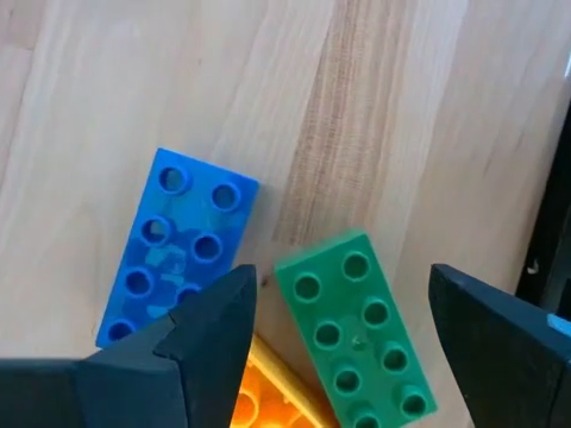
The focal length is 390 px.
range to the blue block at 174,255 from gripper tips: 2.0 in
